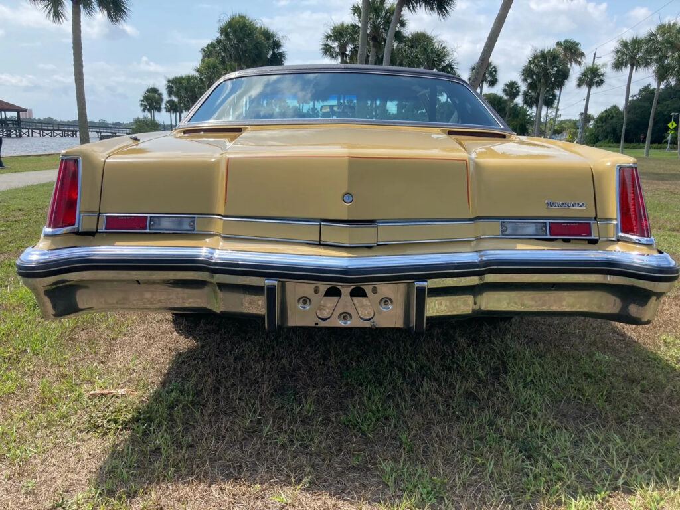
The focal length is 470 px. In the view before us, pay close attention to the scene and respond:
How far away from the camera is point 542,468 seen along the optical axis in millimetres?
1837

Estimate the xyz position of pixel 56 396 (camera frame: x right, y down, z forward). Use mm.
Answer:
(-1407, 699, 2324)

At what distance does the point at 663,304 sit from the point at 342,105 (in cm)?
285

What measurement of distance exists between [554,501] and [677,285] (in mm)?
3089

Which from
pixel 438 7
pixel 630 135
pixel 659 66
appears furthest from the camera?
pixel 630 135

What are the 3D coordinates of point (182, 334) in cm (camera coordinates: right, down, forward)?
(-102, 51, 304)

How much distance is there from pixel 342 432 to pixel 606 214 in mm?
1437

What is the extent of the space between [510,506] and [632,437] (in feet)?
2.48

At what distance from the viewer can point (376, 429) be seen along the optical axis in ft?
6.89

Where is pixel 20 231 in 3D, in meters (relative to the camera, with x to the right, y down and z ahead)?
(-3.78, -0.28, 5.55)

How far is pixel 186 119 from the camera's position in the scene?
9.57 ft

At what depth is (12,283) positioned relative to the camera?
3822 millimetres

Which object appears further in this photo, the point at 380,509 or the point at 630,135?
the point at 630,135

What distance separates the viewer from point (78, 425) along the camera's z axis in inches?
82.9

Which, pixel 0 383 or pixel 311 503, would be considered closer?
pixel 311 503

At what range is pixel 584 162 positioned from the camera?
1.92 meters

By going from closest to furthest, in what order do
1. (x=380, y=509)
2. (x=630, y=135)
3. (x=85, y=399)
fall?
(x=380, y=509) < (x=85, y=399) < (x=630, y=135)

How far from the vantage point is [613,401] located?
2.28m

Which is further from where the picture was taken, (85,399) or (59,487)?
(85,399)

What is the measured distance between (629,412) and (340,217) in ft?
5.43

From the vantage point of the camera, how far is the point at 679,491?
1701 millimetres

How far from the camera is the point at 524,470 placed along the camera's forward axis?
185 centimetres

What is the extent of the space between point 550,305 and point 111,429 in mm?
1971
